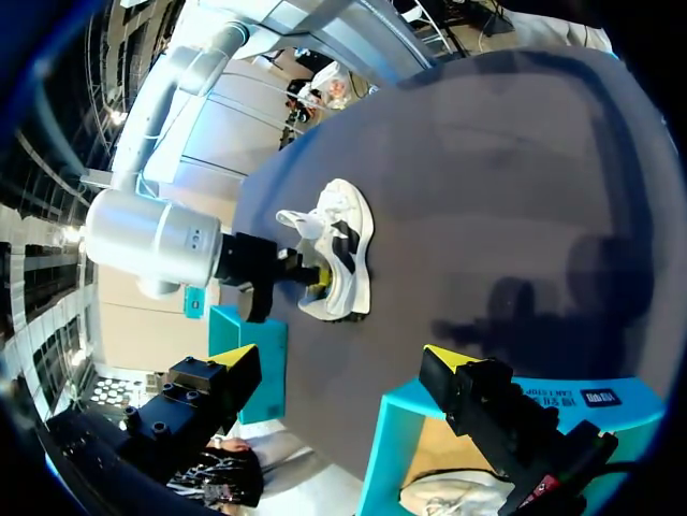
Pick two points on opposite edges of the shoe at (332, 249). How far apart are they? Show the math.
Real size ≈ 22.6 cm
Opposite edges: (319, 197), (349, 316)
Apparent size = sqrt((349 - 319)^2 + (316 - 197)^2) = 123 px
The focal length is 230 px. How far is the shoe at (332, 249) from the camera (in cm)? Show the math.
Distance = focal length * real size / apparent size = 230 * 22.6 / 123 = 42.3 cm
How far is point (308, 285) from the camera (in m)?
0.359
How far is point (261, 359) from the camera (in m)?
0.527
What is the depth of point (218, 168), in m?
1.957
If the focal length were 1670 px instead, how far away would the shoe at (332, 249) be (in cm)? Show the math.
Distance = focal length * real size / apparent size = 1670 * 22.6 / 123 = 306.8 cm
